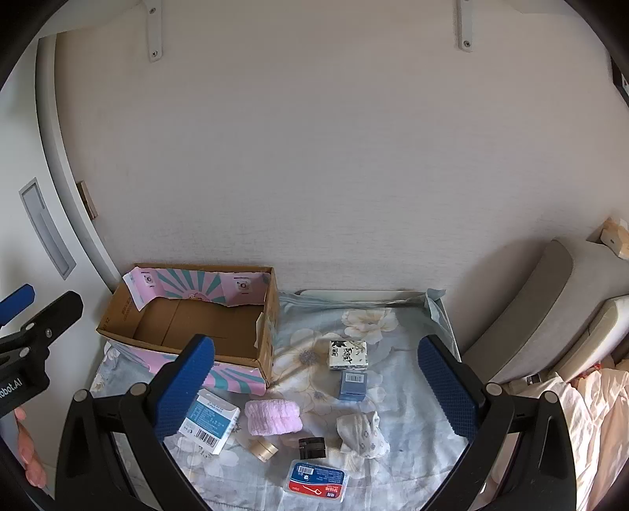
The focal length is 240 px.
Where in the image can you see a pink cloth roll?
[274,417]

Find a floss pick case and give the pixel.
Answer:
[315, 480]

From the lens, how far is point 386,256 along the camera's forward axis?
17.83 inches

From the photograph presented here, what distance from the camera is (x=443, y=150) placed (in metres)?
0.325

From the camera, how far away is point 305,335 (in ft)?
1.521

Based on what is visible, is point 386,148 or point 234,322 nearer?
point 386,148

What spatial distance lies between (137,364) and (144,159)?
414mm

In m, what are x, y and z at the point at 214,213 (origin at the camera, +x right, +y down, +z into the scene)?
(-0.184, -0.096, 0.408)

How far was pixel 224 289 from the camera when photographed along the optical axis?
49.9cm

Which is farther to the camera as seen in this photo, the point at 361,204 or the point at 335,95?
the point at 361,204

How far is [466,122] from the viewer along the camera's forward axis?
0.286 metres

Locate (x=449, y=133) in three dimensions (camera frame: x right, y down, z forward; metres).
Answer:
(0.220, -0.216, 0.305)

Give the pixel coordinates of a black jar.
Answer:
(313,448)

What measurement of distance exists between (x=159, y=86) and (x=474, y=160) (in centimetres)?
55.4

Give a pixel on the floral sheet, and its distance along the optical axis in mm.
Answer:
(401, 393), 373 mm

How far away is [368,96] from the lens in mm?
284

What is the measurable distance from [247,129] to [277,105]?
0.060 m

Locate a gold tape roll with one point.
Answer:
(264, 448)

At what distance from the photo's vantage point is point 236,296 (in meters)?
0.512

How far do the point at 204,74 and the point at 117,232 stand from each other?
1.352 feet

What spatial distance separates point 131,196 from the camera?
1.243 feet

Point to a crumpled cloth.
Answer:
[362, 432]
